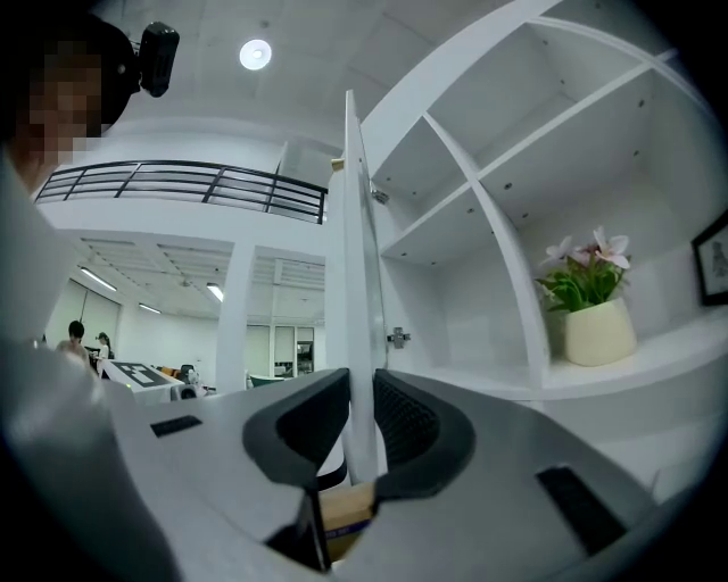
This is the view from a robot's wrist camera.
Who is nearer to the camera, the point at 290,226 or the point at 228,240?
The point at 228,240.

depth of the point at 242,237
1.51 m.

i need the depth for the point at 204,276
2.34 m.

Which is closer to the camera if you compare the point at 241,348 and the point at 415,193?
The point at 415,193.

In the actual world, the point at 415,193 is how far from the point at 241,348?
1.65 m.

